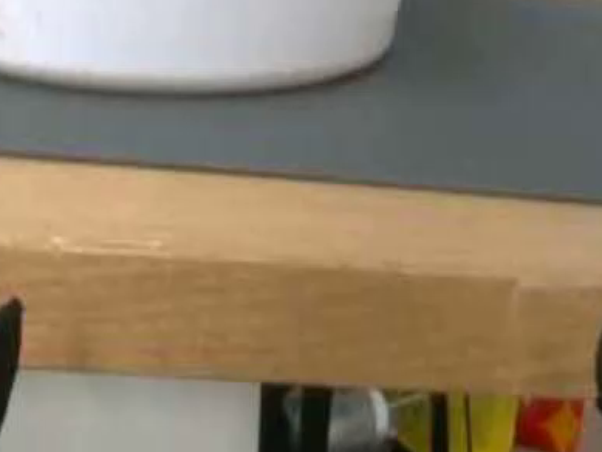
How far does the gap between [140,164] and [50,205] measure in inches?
1.18

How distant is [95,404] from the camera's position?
95.6 centimetres

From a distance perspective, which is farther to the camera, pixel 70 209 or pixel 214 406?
pixel 214 406

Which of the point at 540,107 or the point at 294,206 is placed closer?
the point at 294,206

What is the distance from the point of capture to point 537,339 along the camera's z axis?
6.54 inches

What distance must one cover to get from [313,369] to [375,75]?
152mm

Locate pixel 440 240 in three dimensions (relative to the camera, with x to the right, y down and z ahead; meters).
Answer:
(0.031, 0.003, 0.175)

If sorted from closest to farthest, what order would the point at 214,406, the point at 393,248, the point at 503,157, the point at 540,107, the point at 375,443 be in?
the point at 393,248, the point at 503,157, the point at 540,107, the point at 214,406, the point at 375,443

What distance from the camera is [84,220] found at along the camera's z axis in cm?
16.7

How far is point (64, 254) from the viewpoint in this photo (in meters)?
0.157

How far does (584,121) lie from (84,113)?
164 millimetres

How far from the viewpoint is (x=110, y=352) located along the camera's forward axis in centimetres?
16.1

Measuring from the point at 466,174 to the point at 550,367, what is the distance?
0.179ft

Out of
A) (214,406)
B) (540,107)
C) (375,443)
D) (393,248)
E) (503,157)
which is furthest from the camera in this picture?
(375,443)

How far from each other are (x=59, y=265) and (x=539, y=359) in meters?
0.105

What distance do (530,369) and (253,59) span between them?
0.123 meters

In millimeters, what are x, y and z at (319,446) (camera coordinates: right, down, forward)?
(30, 269, 1213)

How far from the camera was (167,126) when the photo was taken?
0.225 meters

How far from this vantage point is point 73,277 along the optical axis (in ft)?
0.516

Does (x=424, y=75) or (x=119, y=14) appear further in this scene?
(x=424, y=75)

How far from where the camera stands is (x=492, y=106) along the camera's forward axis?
276 millimetres

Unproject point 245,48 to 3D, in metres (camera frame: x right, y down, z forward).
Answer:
(-0.018, -0.042, 0.247)

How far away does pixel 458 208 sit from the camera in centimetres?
19.2
